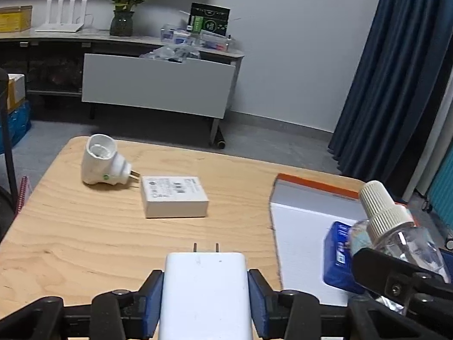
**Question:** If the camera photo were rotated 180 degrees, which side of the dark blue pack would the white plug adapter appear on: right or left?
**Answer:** right

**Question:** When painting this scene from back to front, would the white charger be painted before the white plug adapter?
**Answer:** no

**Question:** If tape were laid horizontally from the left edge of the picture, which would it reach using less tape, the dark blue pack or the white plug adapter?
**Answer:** the white plug adapter

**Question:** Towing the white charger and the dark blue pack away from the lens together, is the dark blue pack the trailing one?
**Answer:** no

